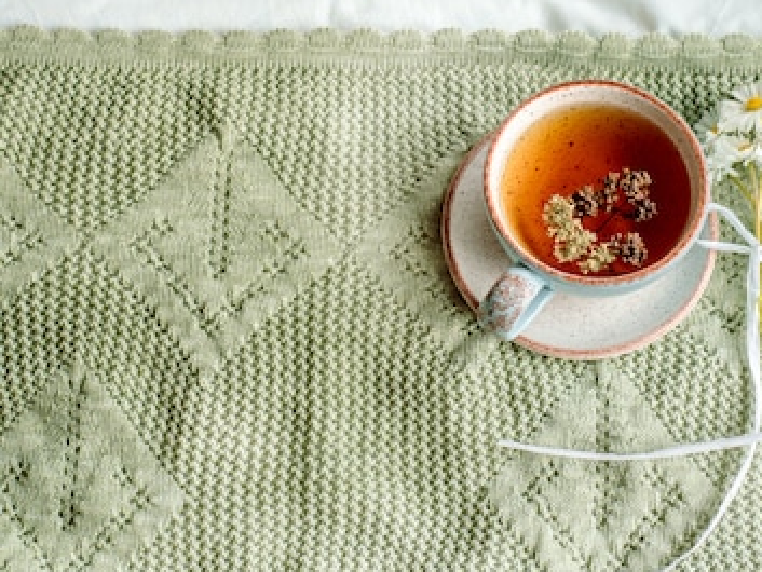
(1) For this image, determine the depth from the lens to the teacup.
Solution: approx. 0.926 metres
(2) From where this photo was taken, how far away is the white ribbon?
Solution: approx. 0.936 metres
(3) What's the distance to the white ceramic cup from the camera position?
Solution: approx. 0.926 metres
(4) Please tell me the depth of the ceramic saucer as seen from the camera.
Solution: approx. 0.929 metres
